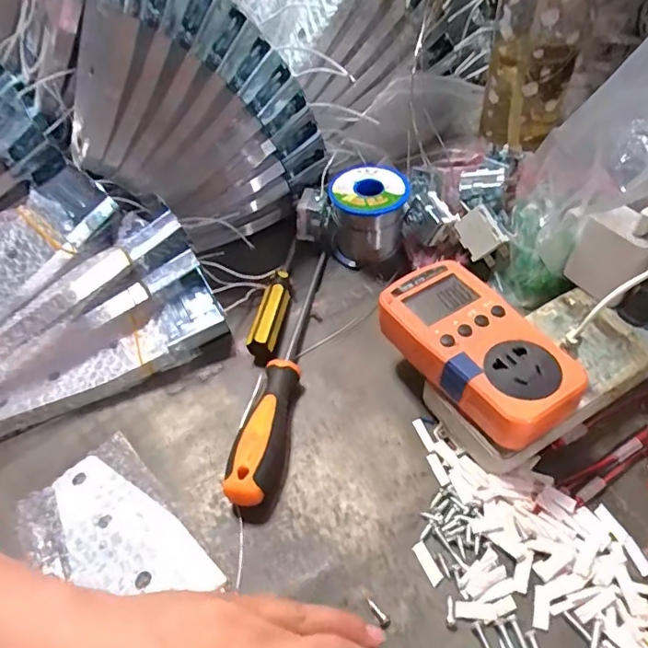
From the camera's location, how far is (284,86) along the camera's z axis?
0.413 m

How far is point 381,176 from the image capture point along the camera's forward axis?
1.454ft

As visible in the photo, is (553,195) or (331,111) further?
(331,111)

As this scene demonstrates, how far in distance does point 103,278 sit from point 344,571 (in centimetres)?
25.4

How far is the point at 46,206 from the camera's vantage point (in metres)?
0.404

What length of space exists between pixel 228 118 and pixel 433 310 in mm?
223

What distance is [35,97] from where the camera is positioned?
0.431 meters

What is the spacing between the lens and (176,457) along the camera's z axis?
0.352m

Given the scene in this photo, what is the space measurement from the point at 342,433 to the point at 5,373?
23.4 cm

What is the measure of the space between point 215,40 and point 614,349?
1.129ft

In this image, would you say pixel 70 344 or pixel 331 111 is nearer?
pixel 70 344

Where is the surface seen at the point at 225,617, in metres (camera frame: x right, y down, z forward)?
(-0.040, 0.119, 0.215)

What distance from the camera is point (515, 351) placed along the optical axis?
0.311 m

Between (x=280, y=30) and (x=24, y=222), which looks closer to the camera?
(x=24, y=222)

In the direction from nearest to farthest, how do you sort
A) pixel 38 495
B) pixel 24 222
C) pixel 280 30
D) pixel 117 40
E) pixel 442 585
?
pixel 442 585 < pixel 38 495 < pixel 117 40 < pixel 24 222 < pixel 280 30

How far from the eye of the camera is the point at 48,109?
45.0 centimetres

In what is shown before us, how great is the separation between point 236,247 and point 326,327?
0.141 metres

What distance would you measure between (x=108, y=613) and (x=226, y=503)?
0.369 feet

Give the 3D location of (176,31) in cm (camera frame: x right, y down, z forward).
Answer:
(-9.9, -19.6, 35.3)

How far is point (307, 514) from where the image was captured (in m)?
0.321

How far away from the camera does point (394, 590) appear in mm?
289

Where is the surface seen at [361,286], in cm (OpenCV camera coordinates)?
(3.1, -3.1, 44.4)

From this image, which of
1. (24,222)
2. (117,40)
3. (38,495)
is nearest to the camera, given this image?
(38,495)
